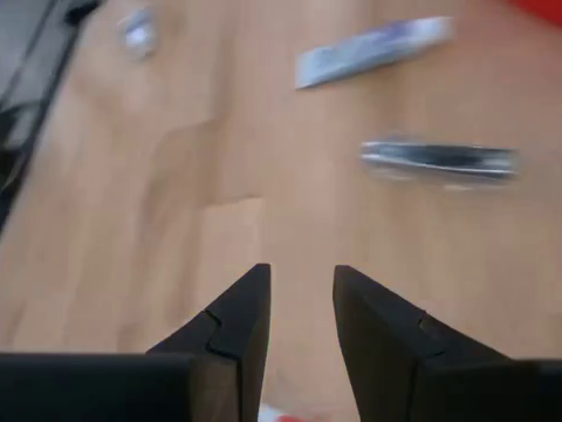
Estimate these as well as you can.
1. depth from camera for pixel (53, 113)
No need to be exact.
about 38 centimetres
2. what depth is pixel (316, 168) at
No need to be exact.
about 24 centimetres
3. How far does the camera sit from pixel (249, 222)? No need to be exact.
about 24 centimetres
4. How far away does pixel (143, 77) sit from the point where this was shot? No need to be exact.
about 35 centimetres
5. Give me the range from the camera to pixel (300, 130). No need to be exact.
about 26 centimetres
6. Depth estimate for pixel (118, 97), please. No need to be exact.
about 35 centimetres
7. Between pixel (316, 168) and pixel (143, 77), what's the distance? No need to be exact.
about 21 centimetres
